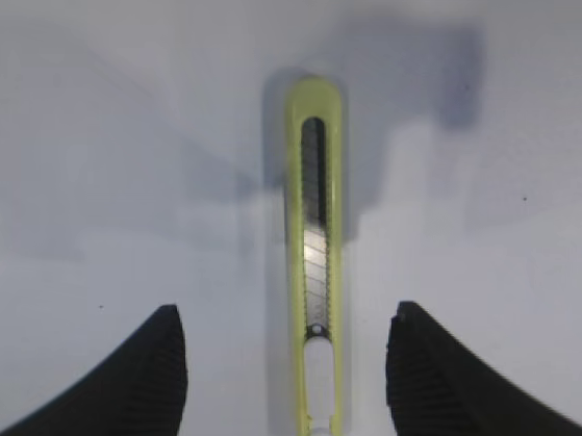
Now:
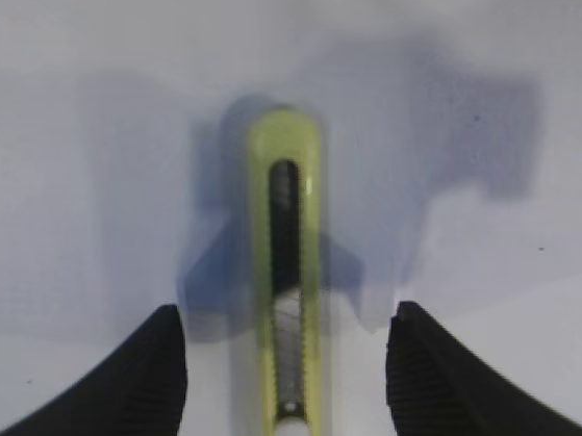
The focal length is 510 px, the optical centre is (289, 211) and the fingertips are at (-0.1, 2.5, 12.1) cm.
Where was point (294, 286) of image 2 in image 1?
[320, 225]
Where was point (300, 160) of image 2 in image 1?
[326, 118]
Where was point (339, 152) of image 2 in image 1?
[358, 113]
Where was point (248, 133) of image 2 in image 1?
[284, 97]
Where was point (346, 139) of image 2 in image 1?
[363, 103]
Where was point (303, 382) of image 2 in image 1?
[327, 307]
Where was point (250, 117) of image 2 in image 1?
[286, 85]
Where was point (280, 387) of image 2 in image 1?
[308, 311]
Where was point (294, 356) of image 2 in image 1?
[320, 285]
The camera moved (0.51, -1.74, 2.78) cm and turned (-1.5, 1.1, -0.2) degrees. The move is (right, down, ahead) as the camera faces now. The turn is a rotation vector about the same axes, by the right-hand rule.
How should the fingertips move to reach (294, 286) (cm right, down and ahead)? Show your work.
In image 1: (320, 225)
Lens distortion: small
Without the rotation = (320, 225) rotated by (1.5, -1.1, 0.2) degrees = (310, 212)
Parallax in y = 212 - 286 = -74 px
Pixels from centre = 212 - 211 = 1 px
Depth = (focal length · move down - pixels from centre · move ahead) / parallax = (510 · (-1.74) - 1 · 2.78) / (-74) = (-887.4 - 2.78) / (-74) = -890.18 / (-74) = 12.0 cm
Right of the camera = (x - centre x) · depth / focal length = (294 - 289) · 12.0 / 510 = 0.1 cm
Down from the camera = (y - centre y) · depth / focal length = (286 - 211) · 12.0 / 510 = 1.8 cm
From the fingertips = (right, down, depth) - fingertips = (0.1, 1.8, 12.0) - (-0.1, 2.5, 12.1) = (0.2, -0.7, -0.1) cm
Is that point where the fingertips would close? yes
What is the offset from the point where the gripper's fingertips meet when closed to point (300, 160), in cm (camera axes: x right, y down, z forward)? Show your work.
In image 1: (326, 118)
Lens distortion: small
Without the rotation = (326, 118) rotated by (1.5, -1.1, 0.2) degrees = (317, 104)
Parallax in y = 104 - 160 = -56 px
Pixels from centre = 104 - 211 = -107 px
Depth = (focal length · move down - pixels from centre · move ahead) / parallax = (510 · (-1.74) - (-107) · 2.78) / (-56) = (-887.4 - (-297.46)) / (-56) = -589.94 / (-56) = 10.5 cm
Right of the camera = (x - centre x) · depth / focal length = (300 - 289) · 10.5 / 510 = 0.2 cm
Down from the camera = (y - centre y) · depth / focal length = (160 - 211) · 10.5 / 510 = -1.1 cm
From the fingertips = (right, down, depth) - fingertips = (0.2, -1.1, 10.5) - (-0.1, 2.5, 12.1) = (0.3, -3.6, -1.6) cm
Is that point where the fingertips would close? no
